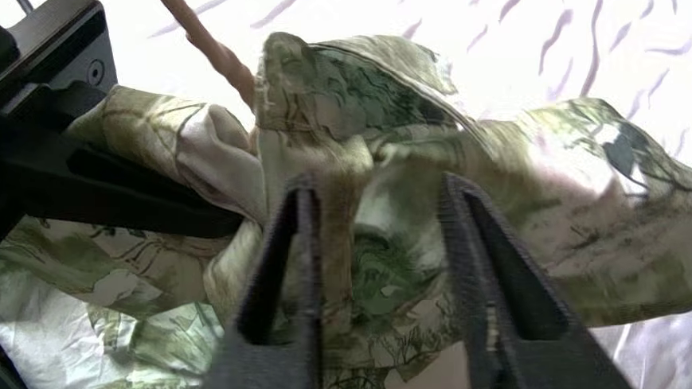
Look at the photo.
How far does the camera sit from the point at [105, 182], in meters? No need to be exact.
about 0.16 m

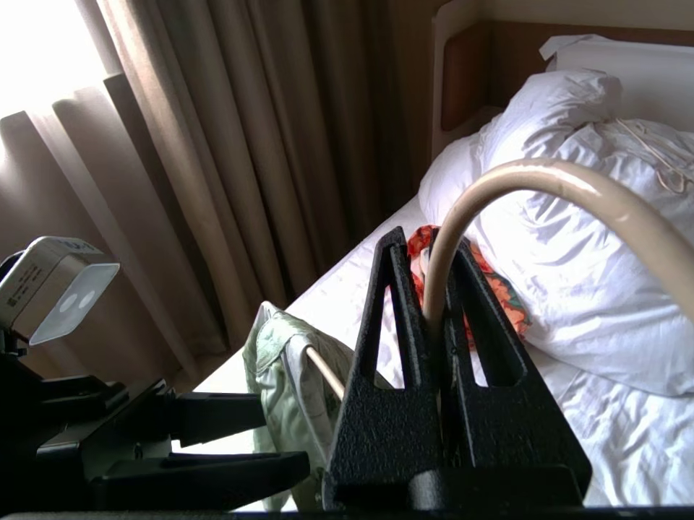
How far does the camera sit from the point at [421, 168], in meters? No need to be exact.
about 2.18 m

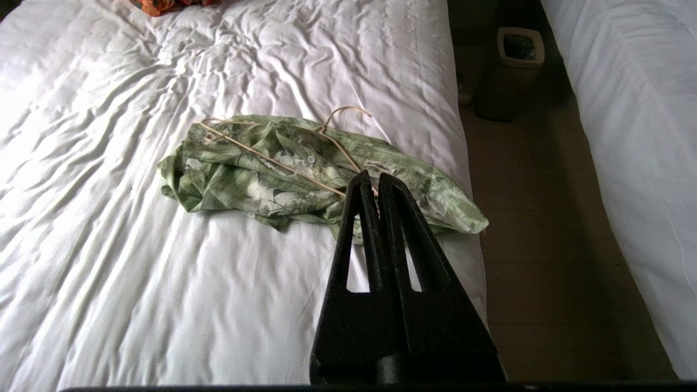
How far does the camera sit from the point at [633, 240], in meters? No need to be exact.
about 0.86 m

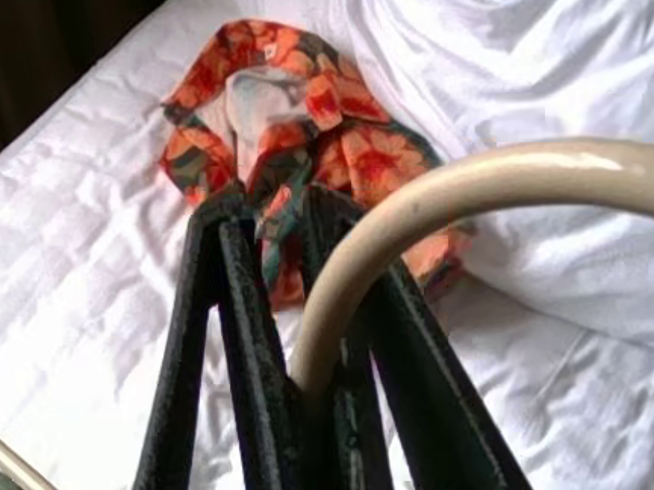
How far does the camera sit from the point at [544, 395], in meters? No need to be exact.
about 0.92 m

